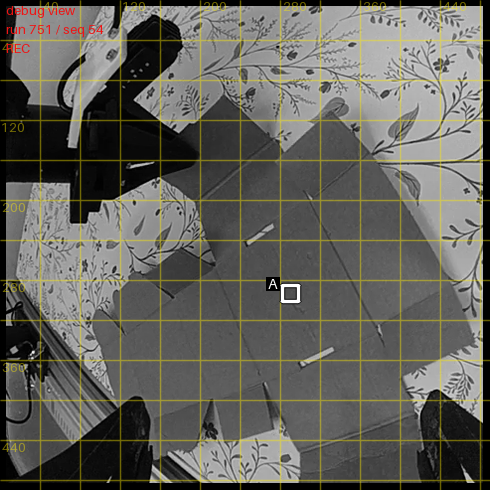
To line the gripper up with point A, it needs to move 0.7 cm to the right.
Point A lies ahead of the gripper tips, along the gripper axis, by 14.8 cm.
